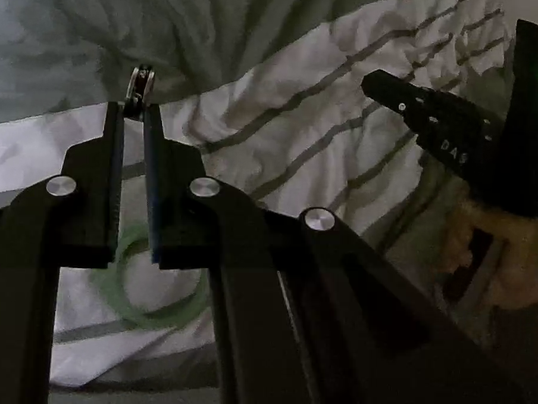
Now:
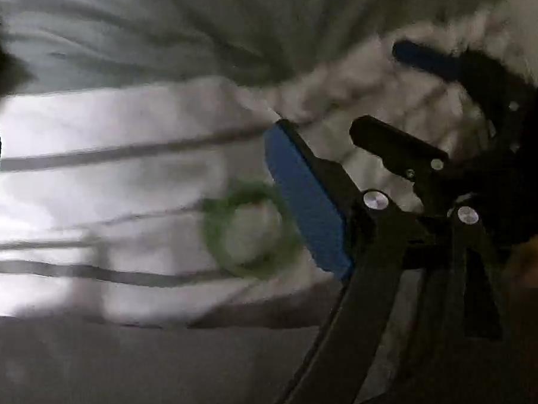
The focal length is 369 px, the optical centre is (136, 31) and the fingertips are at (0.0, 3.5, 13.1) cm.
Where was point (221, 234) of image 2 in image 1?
[123, 280]
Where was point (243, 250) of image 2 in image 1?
[151, 296]
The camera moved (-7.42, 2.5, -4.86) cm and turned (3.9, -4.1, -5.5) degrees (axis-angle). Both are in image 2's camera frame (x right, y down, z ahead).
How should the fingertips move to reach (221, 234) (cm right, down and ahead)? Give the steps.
Same point in image 1: (123, 280)
Lens distortion: too large to triangulate
Estimated depth ≈ 23.0 cm
Right of the camera ≈ 6.1 cm
Down from the camera ≈ 14.5 cm
From the fingertips = (right, down, depth) − fingertips = (6.1, 14.5, 23.0) − (0.0, 3.5, 13.1) = (6.1, 11.0, 9.9) cm
Between the fingers? no
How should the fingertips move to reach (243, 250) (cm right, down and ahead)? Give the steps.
Same point in image 1: (151, 296)
Lens distortion: too large to triangulate
Estimated depth ≈ 22.8 cm
Right of the camera ≈ 7.9 cm
Down from the camera ≈ 16.1 cm
From the fingertips = (right, down, depth) − fingertips = (7.9, 16.1, 22.8) − (0.0, 3.5, 13.1) = (7.9, 12.6, 9.7) cm
Between the fingers? no
